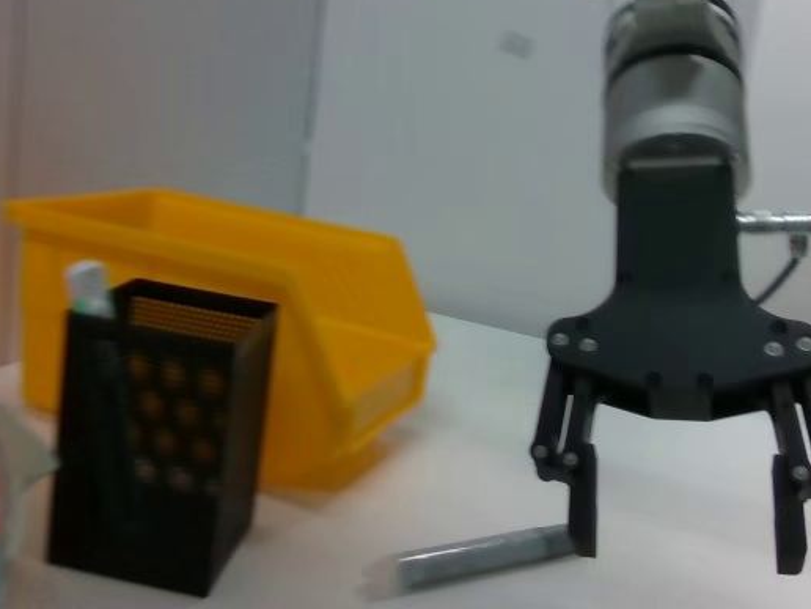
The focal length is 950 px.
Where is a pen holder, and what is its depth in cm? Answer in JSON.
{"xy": [164, 381], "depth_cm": 38.4}
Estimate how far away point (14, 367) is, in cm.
63.9
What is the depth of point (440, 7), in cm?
93.4
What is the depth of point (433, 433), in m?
0.620
